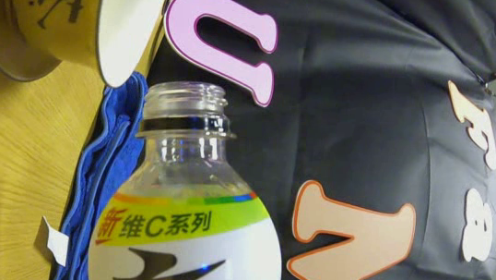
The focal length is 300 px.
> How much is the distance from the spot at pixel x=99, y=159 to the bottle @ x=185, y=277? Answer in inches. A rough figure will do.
~12 in
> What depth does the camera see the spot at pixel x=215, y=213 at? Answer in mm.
~70 mm
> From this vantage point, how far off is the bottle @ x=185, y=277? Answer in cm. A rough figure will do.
~6 cm
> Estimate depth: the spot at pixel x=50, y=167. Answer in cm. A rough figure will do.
~22 cm
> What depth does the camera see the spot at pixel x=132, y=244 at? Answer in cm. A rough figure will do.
~6 cm
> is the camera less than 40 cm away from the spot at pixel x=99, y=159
yes
